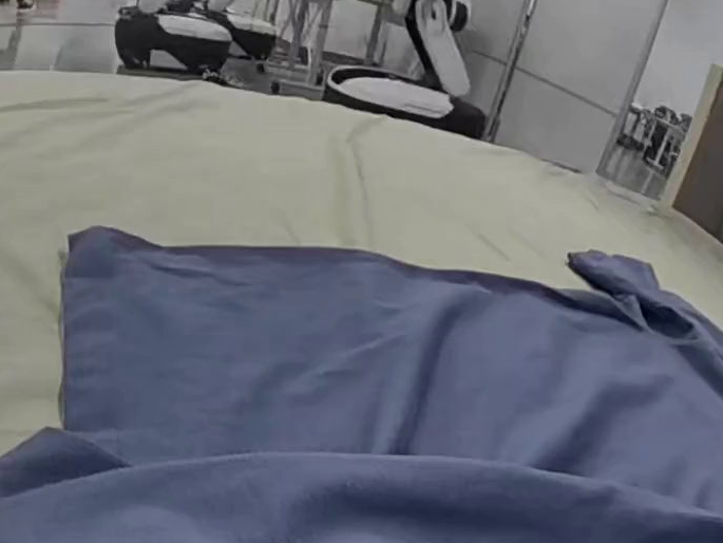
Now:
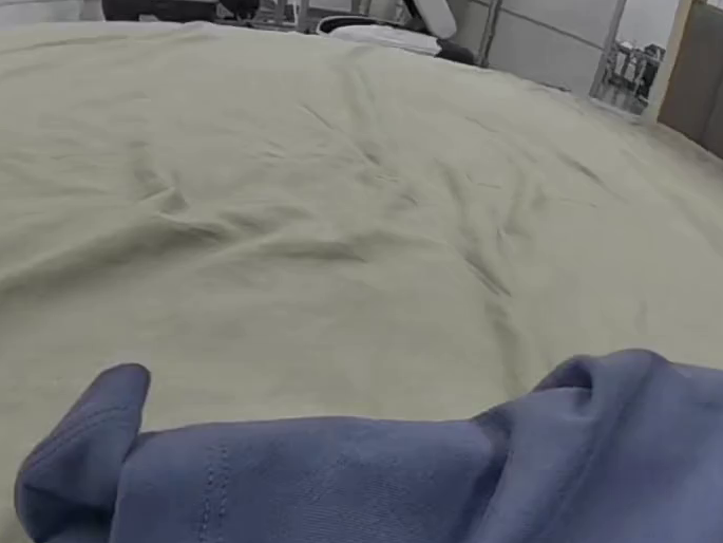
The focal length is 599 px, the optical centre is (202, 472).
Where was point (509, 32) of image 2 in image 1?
[523, 91]
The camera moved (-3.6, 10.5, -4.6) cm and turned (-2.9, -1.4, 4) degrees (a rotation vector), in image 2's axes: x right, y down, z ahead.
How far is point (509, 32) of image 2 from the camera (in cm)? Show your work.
In image 1: (523, 91)
Lens distortion: too large to triangulate
Estimated depth ~ 256.4 cm
